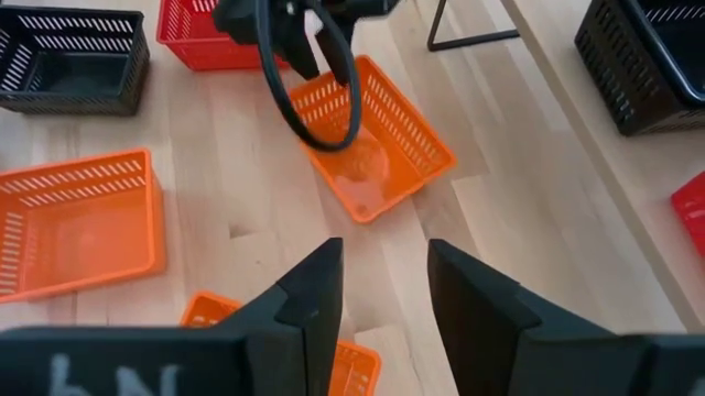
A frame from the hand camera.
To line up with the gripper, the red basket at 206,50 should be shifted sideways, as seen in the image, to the right.
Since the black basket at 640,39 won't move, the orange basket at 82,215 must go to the right in the image to meet it.
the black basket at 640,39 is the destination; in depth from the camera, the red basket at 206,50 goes closer
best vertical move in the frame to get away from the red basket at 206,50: down
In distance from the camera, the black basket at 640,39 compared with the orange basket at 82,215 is closer.
